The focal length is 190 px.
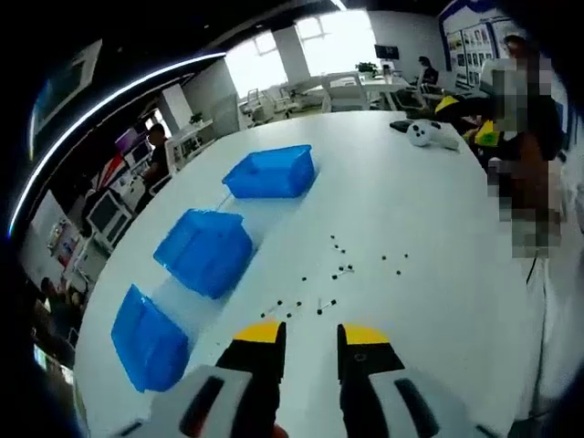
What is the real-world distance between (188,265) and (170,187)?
2.054 feet

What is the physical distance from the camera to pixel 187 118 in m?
3.23

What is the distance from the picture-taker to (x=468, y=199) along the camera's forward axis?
0.777 ft

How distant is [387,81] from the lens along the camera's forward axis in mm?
1390

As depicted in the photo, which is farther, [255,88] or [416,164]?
[255,88]

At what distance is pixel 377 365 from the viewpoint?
64 mm

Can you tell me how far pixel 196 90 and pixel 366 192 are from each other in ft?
17.81

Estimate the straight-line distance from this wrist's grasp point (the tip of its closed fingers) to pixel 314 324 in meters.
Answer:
0.08

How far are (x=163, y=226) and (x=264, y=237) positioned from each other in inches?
15.25

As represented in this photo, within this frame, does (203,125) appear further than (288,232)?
Yes

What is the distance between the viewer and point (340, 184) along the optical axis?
34.0cm

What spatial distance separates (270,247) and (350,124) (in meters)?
0.53

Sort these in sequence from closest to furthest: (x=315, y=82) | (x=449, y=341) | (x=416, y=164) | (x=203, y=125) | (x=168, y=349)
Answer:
(x=449, y=341) → (x=168, y=349) → (x=416, y=164) → (x=203, y=125) → (x=315, y=82)

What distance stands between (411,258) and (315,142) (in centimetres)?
43.3

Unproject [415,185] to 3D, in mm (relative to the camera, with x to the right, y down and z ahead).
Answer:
(192, -88, 290)

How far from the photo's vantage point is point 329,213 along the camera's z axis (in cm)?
29.6

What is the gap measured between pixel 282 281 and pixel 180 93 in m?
5.18

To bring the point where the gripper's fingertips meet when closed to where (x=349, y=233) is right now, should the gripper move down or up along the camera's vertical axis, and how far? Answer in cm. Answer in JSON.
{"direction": "up", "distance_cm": 5.4}

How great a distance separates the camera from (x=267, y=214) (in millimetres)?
336

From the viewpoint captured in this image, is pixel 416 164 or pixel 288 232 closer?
pixel 288 232

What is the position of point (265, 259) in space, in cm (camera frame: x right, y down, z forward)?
(-5.8, 3.3, 26.8)

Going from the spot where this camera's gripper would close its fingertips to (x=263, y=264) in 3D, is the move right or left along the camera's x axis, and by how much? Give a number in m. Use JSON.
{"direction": "left", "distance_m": 0.058}

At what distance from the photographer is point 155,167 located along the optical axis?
141.2 centimetres

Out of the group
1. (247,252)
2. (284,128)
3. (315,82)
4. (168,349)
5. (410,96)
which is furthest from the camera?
(315,82)

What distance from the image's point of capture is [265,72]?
3.10 metres

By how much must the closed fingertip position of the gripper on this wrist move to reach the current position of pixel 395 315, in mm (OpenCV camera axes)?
(95, 31, 48)

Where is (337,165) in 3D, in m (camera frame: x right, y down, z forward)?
(0.066, -0.150, 0.389)
